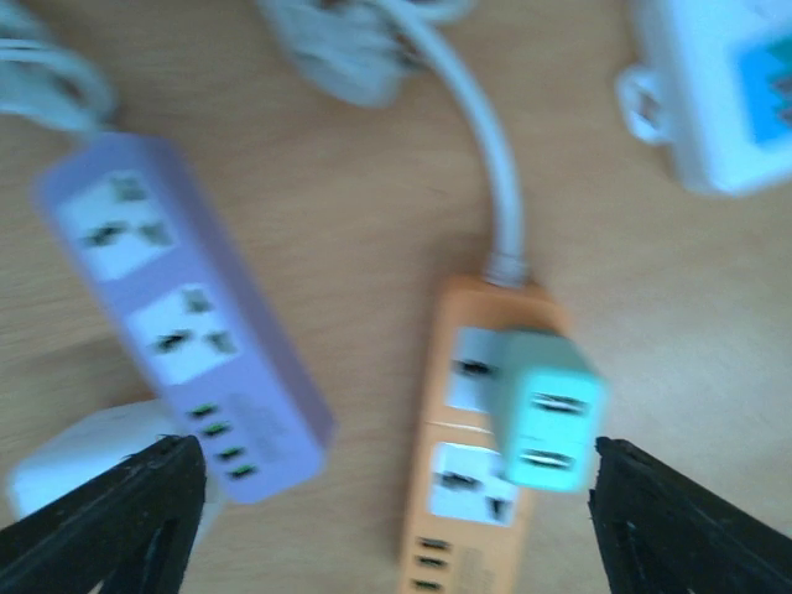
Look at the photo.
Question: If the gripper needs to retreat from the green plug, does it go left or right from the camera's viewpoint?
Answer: Left

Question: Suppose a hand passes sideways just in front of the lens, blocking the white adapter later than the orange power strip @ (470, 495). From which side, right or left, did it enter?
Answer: Right

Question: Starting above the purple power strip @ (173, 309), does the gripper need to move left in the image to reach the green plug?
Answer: No

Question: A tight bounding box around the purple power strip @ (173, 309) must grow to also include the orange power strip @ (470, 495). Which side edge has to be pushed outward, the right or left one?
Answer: Right

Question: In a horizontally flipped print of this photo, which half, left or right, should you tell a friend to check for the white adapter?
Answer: Right

